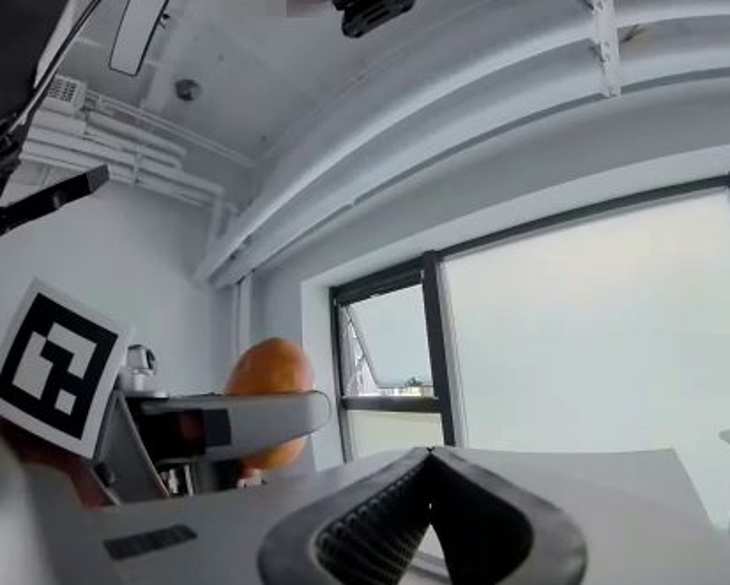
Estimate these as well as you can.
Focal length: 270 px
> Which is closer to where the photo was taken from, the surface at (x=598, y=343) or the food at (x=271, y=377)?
the food at (x=271, y=377)
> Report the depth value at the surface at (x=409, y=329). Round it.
177 cm
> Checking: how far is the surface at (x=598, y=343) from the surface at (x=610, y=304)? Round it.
19 cm
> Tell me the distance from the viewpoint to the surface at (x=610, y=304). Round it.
88 cm
